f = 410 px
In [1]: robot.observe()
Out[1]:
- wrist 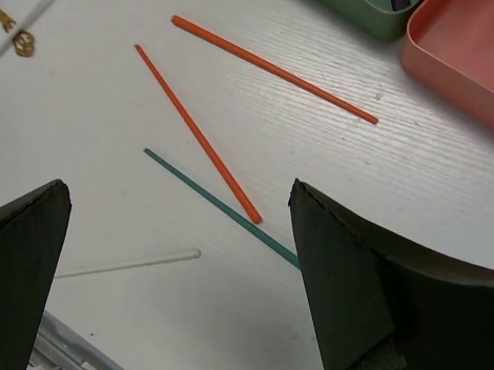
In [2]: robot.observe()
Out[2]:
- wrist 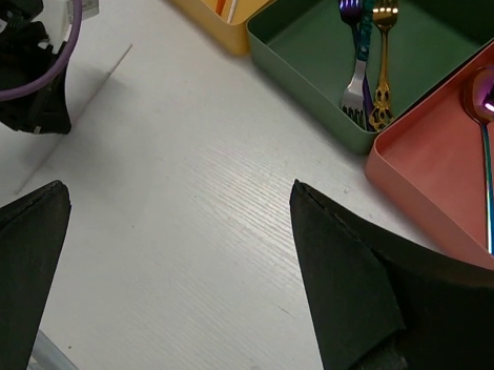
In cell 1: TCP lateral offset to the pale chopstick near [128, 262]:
5 cm left
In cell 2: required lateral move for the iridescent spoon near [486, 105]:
right
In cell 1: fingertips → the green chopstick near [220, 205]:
18 cm
